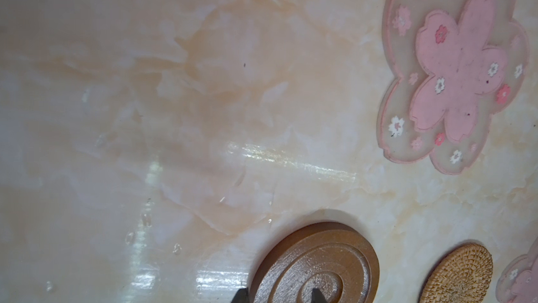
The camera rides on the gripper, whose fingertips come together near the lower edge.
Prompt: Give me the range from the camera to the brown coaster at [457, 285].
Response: 0.234 metres

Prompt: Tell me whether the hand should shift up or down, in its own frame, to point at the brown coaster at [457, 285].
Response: down

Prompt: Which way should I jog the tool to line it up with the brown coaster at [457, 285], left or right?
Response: right

